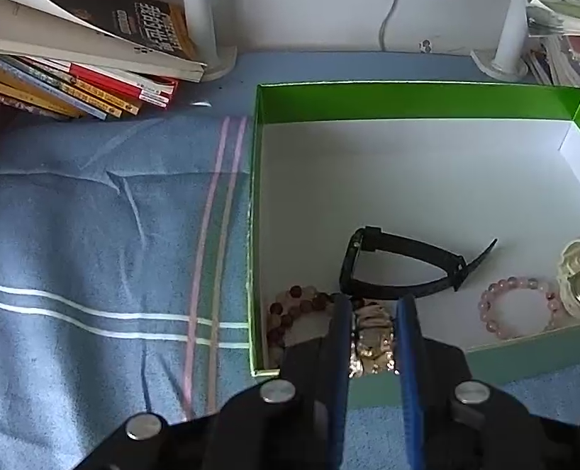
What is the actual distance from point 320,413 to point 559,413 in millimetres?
214

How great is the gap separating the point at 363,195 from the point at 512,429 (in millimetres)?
263

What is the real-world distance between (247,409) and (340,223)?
23.4 cm

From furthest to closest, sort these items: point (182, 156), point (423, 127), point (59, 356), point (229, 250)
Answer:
1. point (182, 156)
2. point (423, 127)
3. point (229, 250)
4. point (59, 356)

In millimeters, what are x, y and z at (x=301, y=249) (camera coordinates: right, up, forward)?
(8, -10, 289)

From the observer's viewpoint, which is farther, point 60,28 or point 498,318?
point 60,28

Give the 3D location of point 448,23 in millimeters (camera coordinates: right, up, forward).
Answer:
(189, 262, 466)

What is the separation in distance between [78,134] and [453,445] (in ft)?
1.340

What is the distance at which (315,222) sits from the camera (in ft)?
0.996

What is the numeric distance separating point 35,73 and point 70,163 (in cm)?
9.8

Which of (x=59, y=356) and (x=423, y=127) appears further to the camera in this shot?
(x=423, y=127)

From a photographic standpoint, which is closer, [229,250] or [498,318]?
[498,318]

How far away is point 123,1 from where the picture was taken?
1.317ft

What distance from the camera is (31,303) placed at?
0.271 metres

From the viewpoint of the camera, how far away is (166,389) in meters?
0.239

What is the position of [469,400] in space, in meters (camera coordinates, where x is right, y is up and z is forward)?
(0.032, -0.032, 0.072)

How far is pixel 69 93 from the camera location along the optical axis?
14.38 inches

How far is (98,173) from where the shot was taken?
1.151 feet

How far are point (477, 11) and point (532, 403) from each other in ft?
1.484

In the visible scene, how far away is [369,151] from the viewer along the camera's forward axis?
13.21 inches

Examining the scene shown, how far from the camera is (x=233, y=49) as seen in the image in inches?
18.68

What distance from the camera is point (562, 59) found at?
1.088 ft

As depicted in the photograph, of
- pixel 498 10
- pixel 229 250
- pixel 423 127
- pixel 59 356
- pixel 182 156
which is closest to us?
pixel 59 356
